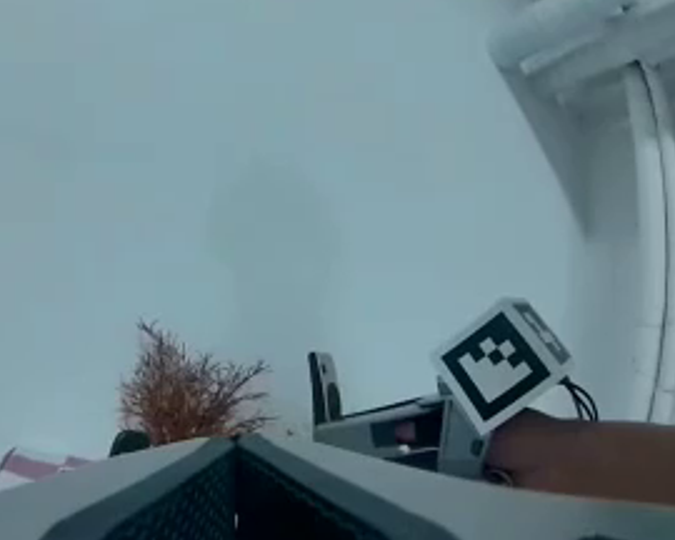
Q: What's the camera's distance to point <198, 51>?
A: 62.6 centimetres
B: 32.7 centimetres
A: A: 62.6 centimetres
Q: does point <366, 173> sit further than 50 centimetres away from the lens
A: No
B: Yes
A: B: Yes
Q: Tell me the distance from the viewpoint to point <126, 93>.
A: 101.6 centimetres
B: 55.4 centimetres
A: B: 55.4 centimetres
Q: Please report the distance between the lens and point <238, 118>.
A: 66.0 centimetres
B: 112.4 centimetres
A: A: 66.0 centimetres
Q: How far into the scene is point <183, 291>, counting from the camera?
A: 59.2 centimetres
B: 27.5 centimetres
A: A: 59.2 centimetres
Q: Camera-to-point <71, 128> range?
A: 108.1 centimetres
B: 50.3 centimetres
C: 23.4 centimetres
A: B: 50.3 centimetres
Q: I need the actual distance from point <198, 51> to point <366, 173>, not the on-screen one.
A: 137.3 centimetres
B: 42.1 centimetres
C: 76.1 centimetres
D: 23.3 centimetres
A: B: 42.1 centimetres
